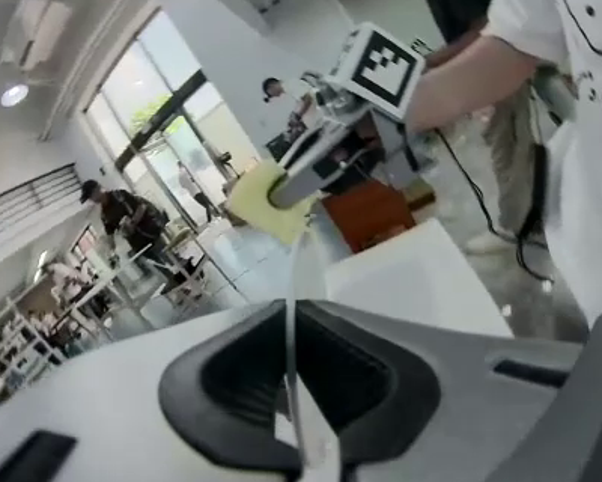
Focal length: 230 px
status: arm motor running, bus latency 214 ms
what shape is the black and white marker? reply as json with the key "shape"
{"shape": "square"}
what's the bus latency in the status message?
214 ms
Distance of the spot at (208, 160) from the lens (cm)? Digits only.
410
Tell which is farther away: the spot at (292, 57) or the point near (292, 360).
spot at (292, 57)
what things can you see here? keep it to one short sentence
there's a gripper holding something yellow, a black and white marker, some people, cables and big windows.
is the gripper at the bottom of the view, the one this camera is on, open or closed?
looks closed
